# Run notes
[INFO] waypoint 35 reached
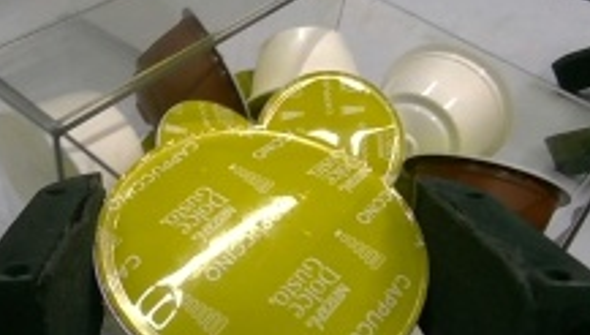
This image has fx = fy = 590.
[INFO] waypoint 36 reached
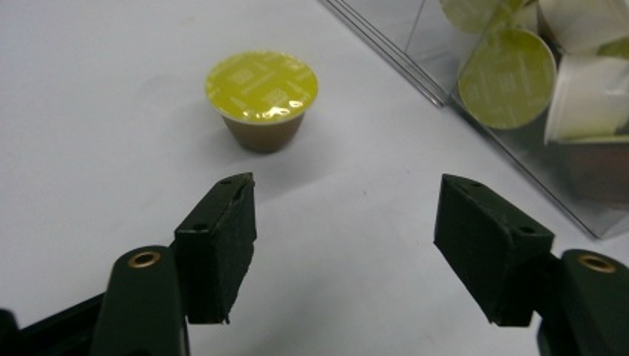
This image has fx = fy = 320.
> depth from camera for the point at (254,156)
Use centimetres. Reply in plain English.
From where the picture was taken, the point at (254,156) is about 23 centimetres away.
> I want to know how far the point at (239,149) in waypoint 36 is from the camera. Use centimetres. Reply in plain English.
The distance from the camera to the point at (239,149) in waypoint 36 is 23 centimetres.
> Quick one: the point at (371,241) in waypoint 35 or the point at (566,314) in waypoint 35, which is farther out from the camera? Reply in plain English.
Of the point at (566,314) in waypoint 35 and the point at (371,241) in waypoint 35, the more distant from the viewpoint is the point at (371,241) in waypoint 35.
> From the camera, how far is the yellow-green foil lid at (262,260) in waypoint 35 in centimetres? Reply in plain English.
The estimated depth of the yellow-green foil lid at (262,260) in waypoint 35 from the camera is 9 centimetres.
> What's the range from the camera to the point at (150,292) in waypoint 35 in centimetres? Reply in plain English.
The estimated depth of the point at (150,292) in waypoint 35 from the camera is 9 centimetres.
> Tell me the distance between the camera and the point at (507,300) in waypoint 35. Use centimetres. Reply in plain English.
As far as I can tell, the point at (507,300) in waypoint 35 is 8 centimetres from the camera.
